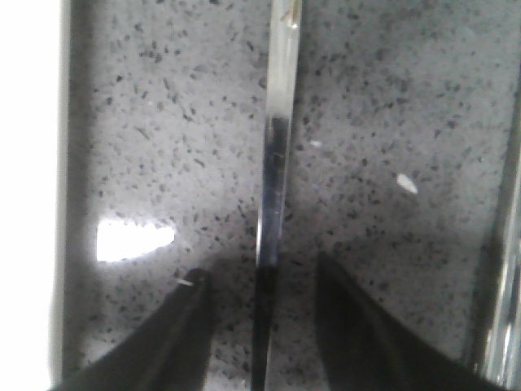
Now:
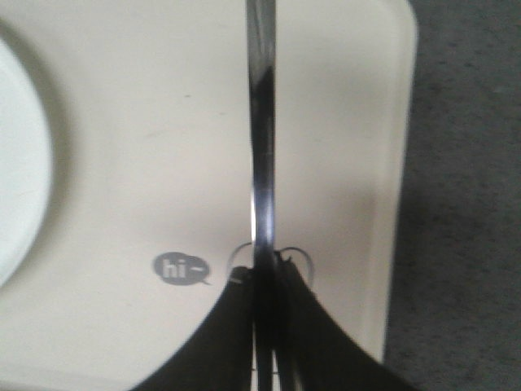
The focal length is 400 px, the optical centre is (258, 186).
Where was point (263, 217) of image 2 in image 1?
moved
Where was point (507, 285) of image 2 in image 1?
out of view
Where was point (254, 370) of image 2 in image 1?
moved
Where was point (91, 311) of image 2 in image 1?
out of view
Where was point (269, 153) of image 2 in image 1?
moved
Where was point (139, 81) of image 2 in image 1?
out of view
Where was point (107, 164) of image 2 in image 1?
out of view
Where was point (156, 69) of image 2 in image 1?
out of view
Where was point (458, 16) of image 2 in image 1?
out of view
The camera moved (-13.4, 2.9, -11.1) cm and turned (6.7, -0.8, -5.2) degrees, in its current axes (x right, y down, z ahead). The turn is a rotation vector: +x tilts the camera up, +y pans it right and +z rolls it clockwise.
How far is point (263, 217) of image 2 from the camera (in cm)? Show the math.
Match in image 1: it moved, so can't triangulate
Depth ≈ 10.2 cm
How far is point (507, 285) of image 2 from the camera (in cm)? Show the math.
Match in image 1: out of view, so can't triangulate
Depth ≈ 23.0 cm
